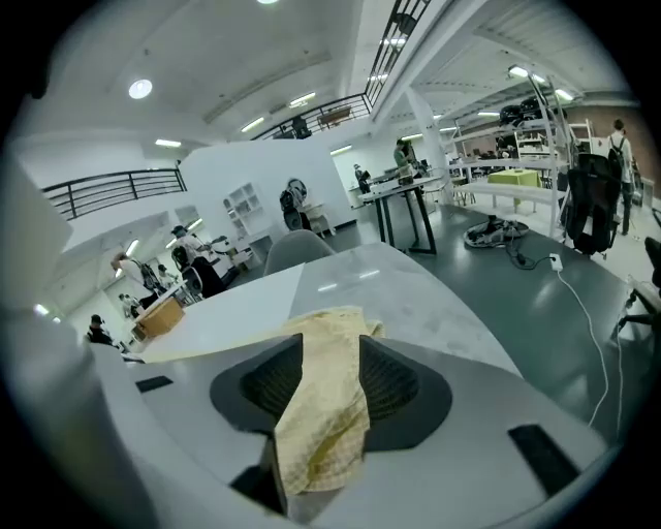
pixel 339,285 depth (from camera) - 1.0 feet.
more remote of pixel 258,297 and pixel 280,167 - Pixel 280,167.
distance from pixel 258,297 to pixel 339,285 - 0.8 feet.
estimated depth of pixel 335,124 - 13.7 feet.
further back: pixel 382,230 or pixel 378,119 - Pixel 378,119.
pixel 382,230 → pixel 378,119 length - 13.4 feet.
